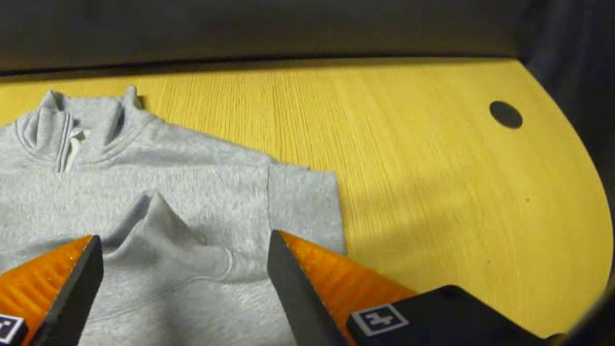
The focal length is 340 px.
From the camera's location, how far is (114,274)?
0.197 metres

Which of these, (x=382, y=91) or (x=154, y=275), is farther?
(x=382, y=91)

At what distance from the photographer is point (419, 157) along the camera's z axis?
343 millimetres

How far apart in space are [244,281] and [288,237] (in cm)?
9.3

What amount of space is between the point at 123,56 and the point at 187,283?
1.152ft

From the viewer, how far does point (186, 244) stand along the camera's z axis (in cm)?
22.1

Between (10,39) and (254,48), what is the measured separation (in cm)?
36.3

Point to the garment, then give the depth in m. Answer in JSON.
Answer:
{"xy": [141, 178], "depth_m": 0.258}

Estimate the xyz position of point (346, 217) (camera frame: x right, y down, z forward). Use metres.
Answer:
(0.036, 0.045, 0.294)

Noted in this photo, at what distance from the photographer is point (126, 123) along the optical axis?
302mm

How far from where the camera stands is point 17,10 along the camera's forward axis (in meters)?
0.258

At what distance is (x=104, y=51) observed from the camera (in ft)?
1.158

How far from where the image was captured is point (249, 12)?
0.356 m

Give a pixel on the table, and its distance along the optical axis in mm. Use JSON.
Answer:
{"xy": [451, 188], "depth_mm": 322}

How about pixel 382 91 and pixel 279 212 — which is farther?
pixel 382 91

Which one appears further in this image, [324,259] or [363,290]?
[324,259]

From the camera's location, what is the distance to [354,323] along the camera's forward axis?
90 mm

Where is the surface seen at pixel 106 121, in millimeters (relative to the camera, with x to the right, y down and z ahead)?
(-213, -58, 304)

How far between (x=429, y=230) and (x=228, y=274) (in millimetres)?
182
